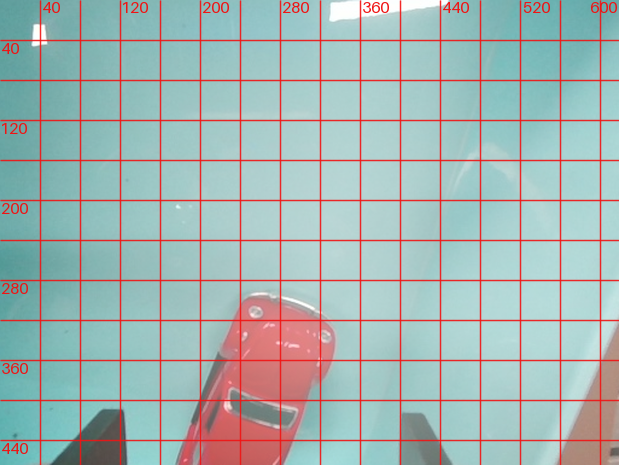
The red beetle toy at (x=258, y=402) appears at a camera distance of 19 cm.
